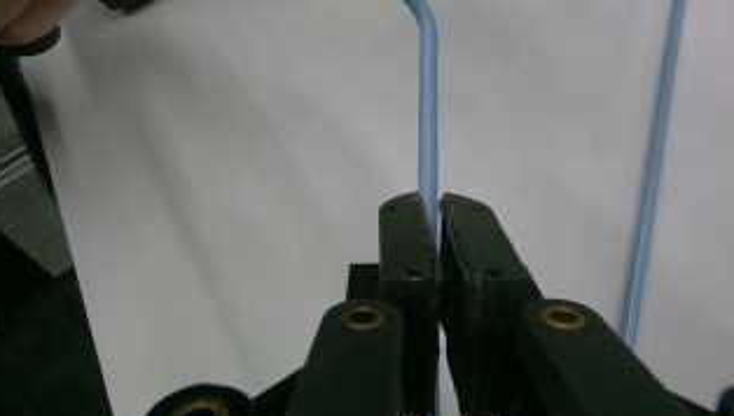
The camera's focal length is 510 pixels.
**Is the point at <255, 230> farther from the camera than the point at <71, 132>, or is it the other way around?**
point at <71, 132>

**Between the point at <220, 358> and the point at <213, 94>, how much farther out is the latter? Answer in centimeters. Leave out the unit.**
6.9

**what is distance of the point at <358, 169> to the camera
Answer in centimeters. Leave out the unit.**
20.0

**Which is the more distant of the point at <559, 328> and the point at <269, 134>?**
point at <269, 134>

